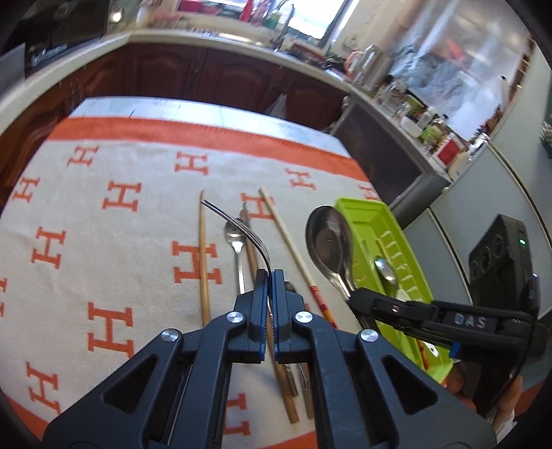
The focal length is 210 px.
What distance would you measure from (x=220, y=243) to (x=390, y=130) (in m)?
0.82

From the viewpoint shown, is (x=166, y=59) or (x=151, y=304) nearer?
(x=151, y=304)

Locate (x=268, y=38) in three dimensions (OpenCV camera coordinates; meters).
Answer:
(-0.015, -1.117, 0.978)

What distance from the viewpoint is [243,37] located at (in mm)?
963

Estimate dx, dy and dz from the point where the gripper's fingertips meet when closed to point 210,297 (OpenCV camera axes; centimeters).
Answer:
(-5.5, 3.9, 4.8)

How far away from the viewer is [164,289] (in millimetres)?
166

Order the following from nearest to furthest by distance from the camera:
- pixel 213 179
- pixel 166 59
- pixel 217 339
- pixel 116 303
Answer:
pixel 217 339 < pixel 116 303 < pixel 213 179 < pixel 166 59

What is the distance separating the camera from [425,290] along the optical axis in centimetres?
23.4

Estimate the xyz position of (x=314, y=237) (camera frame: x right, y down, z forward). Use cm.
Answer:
(3.5, 1.6, 16.9)

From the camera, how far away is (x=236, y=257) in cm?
21.5

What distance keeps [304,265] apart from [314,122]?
100.8cm

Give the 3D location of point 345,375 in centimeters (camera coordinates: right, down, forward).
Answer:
(2.3, 4.7, 4.8)

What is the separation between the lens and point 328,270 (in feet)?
0.53

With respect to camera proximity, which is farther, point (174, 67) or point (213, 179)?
point (174, 67)

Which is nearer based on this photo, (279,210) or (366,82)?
(279,210)

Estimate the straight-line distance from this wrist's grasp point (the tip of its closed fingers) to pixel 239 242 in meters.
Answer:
0.10

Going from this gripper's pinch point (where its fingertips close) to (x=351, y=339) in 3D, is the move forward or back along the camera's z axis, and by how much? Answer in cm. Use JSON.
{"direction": "back", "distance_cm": 6.2}

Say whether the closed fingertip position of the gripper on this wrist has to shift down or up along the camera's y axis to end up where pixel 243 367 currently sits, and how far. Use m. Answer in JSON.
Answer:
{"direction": "down", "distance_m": 0.094}

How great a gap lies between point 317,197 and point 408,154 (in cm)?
58.0

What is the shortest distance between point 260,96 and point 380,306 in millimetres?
973

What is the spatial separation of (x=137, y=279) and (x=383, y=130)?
0.94 meters

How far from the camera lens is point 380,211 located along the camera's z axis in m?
0.32

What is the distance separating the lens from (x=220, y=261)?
0.675ft

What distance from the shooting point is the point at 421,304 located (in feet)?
0.37

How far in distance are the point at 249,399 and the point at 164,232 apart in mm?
180

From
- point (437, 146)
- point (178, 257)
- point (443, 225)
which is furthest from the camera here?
point (437, 146)

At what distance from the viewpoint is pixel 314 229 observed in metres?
0.17
